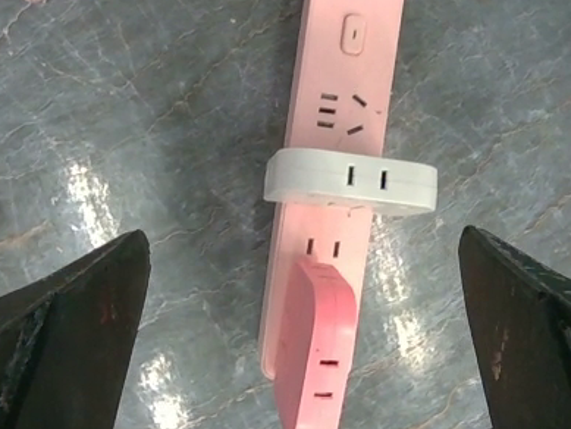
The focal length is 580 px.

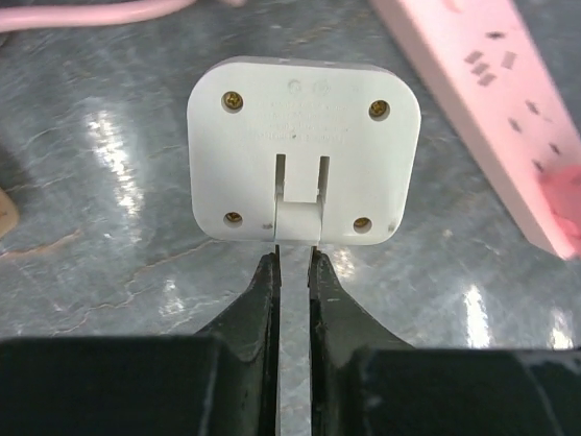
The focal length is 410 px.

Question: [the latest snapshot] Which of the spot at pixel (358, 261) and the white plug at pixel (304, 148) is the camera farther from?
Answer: spot at pixel (358, 261)

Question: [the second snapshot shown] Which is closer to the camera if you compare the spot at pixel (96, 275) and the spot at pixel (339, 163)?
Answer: spot at pixel (339, 163)

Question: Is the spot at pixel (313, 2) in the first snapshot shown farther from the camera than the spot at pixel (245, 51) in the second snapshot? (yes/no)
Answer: yes

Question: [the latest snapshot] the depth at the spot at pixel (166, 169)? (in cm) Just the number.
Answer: 19.2

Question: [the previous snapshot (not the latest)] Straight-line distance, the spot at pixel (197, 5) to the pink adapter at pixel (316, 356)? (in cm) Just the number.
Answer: 17.1

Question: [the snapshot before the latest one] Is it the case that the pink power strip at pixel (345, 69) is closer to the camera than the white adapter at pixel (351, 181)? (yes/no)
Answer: no

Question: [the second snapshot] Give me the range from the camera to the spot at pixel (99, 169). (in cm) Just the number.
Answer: 18.5

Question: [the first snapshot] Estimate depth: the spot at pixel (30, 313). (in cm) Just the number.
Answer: 9.5

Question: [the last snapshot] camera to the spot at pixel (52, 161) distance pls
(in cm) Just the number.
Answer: 18.0

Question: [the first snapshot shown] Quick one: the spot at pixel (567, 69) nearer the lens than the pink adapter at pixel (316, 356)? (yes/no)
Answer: no

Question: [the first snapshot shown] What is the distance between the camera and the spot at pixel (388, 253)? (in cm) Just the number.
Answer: 30.3

